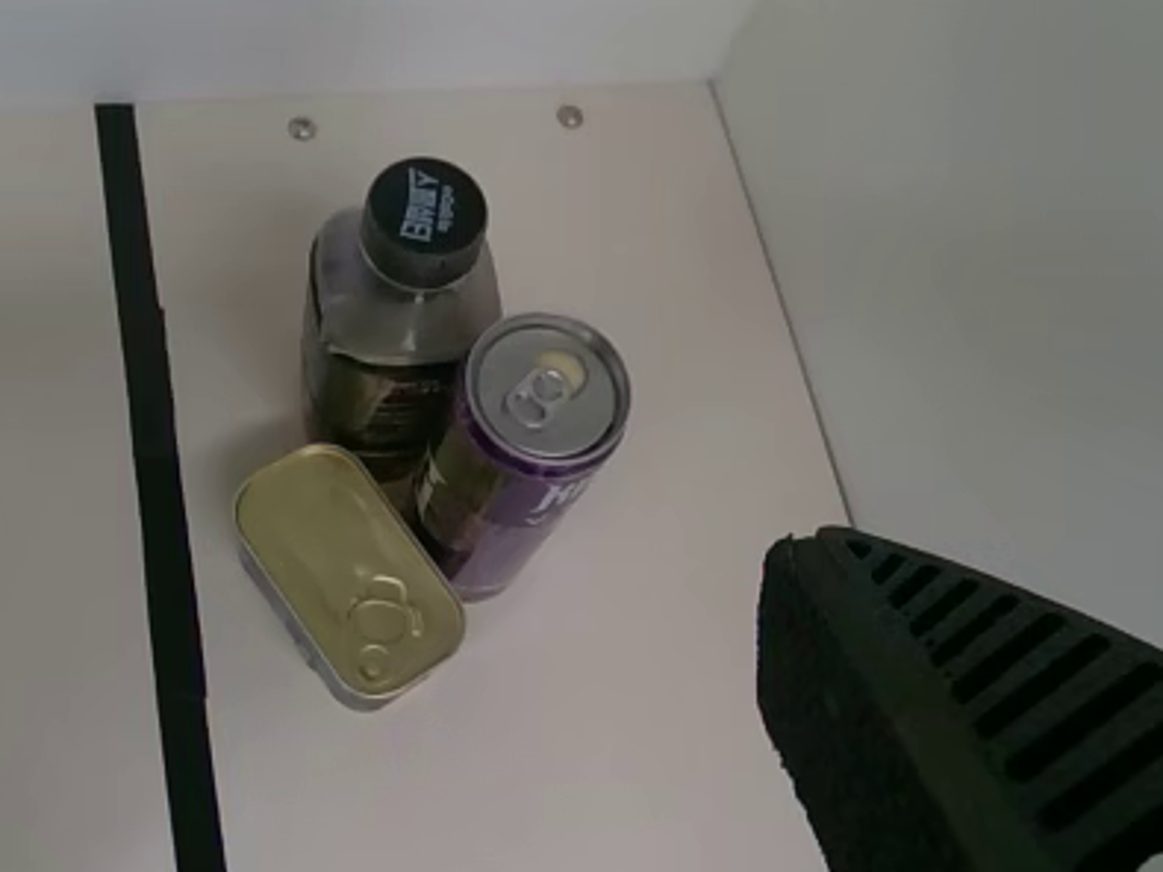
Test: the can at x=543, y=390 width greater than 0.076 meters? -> no
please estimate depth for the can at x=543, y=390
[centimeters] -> 36.8 centimeters
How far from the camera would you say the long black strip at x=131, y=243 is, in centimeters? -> 53.2 centimeters
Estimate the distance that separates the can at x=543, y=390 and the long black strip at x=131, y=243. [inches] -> 10.0 inches
